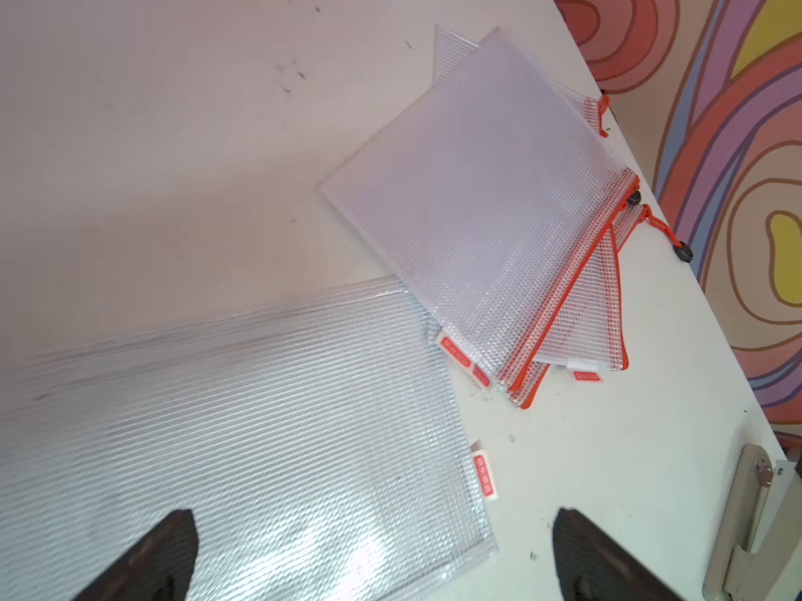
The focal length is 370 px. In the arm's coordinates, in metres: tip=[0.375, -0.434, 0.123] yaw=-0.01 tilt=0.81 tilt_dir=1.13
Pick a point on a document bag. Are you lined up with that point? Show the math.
Document bag: pixel (211, 453)
Spot straight below the gripper: (280, 475)
Offset right in the picture ≈ -0.035 m
Offset up in the picture ≈ 0.012 m
Picture right, in the arm's axes = (cos(yaw), sin(yaw)) = (cos(-0.01), sin(-0.01)) = (1.000, -0.010)
Picture up, in the arm's axes = (-sin(yaw), cos(yaw)) = (0.010, 1.000)
Move = offset right × picture right + offset up × picture up = -0.035 × (1.000, -0.010) + 0.012 × (0.010, 1.000) = (-0.035, 0.012) m
Goal = tip + move = (0.375, -0.434) + (-0.035, 0.012) = (0.340, -0.422) m
Length of the move = √((-0.035)² + 0.012²) = 0.037 m
Lined up (within 0.02 m)? 0.037 ≥ 0.02, so no
